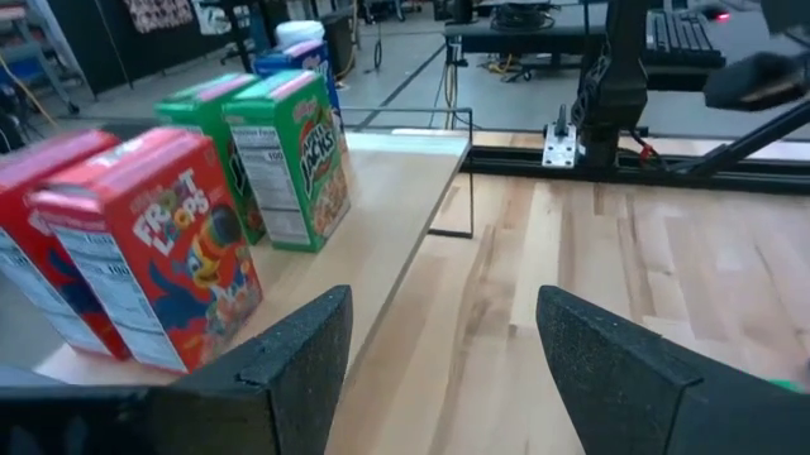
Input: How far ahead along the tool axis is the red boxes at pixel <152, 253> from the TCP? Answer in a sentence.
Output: The red boxes at pixel <152, 253> lies ahead of the gripper tips, along the gripper axis, by 8.0 centimetres.
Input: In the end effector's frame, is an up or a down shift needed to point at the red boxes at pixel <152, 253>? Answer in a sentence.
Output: To aim directly at the red boxes at pixel <152, 253>, the end effector must shift, in its own frame, down.
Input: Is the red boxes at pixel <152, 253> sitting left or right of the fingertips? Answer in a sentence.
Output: From the hand's current position, the red boxes at pixel <152, 253> is to the left.
